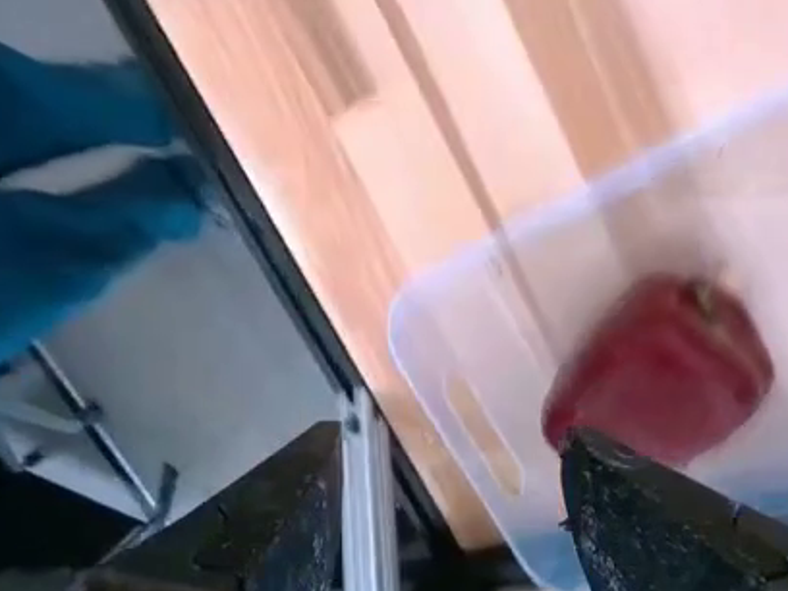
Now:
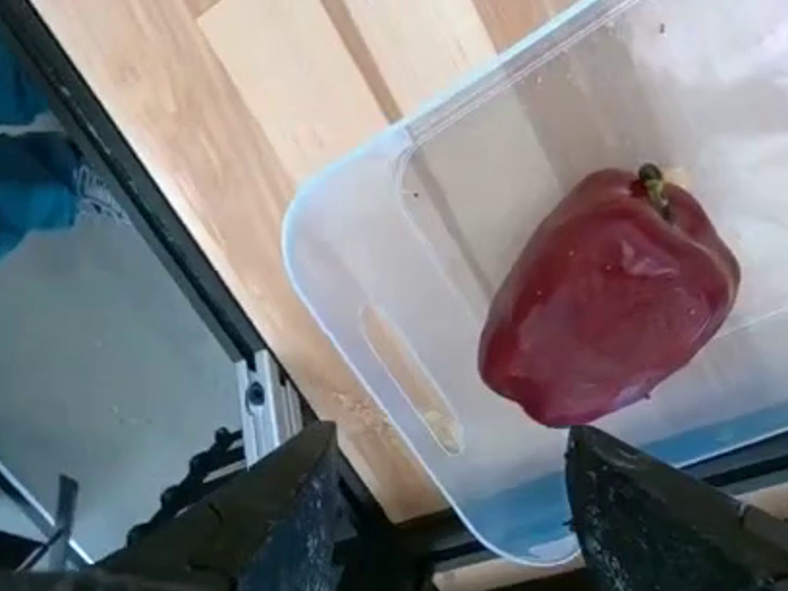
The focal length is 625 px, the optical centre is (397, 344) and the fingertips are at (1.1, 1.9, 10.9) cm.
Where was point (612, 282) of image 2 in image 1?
[657, 372]
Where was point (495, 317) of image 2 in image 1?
[558, 386]
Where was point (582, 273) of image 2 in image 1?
[631, 362]
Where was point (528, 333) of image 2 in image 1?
[583, 405]
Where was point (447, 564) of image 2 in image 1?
[504, 590]
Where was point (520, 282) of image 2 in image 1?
[582, 362]
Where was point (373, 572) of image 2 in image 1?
out of view
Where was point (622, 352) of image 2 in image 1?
[665, 428]
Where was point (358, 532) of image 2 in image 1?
[432, 554]
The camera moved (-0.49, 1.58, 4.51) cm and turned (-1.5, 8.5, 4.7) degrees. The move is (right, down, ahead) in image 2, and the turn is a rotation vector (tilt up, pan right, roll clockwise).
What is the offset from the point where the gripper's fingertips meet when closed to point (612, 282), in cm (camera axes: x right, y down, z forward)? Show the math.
Match in image 1: (657, 372)
Lens distortion: small
Without the rotation = (657, 372) rotated by (1.5, -8.5, -4.7) degrees = (555, 338)
Disparity in x = 555 − 612 = -57 px
Pixels from centre = 555 − 397 = 158 px
Depth = (focal length × move right − pixels from centre × move ahead) ÷ disparity = (625 × (-0.49) − 158 × 4.51) ÷ (-57) = (-306.25 − 712.58) ÷ (-57) = -1018.83 ÷ (-57) = 17.9 cm
Right of the camera = (x − centre x) × depth ÷ focal length = (612 − 397) × 17.9 ÷ 625 = 6.2 cm
Down from the camera = (y − centre y) × depth ÷ focal length = (282 − 344) × 17.9 ÷ 625 = -1.8 cm
Offset = (right, down, depth) − fingertips = (6.2, -1.8, 17.9) − (1.1, 1.9, 10.9) = (5.1, -3.7, 7.0) cm
Between the fingers? no
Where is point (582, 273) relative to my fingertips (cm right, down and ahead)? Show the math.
Match in image 1: (631, 362)
Lens distortion: small
Without the rotation = (631, 362) rotated by (1.5, -8.5, -4.7) degrees = (530, 330)
Disparity in y = 330 − 273 = 57 px
Pixels from centre = 330 − 344 = -14 px
Depth = (focal length × move down − pixels from centre × move ahead) ÷ disparity = (625 × 1.58 − (-14) × 4.51) ÷ 57 = (987.5 − (-63.14)) ÷ 57 = 1050.64 ÷ 57 = 18.4 cm
Right of the camera = (x − centre x) × depth ÷ focal length = (582 − 397) × 18.4 ÷ 625 = 5.4 cm
Down from the camera = (y − centre y) × depth ÷ focal length = (273 − 344) × 18.4 ÷ 625 = -2.1 cm
Offset = (right, down, depth) − fingertips = (5.4, -2.1, 18.4) − (1.1, 1.9, 10.9) = (4.3, -4.0, 7.5) cm
Between the fingers? no
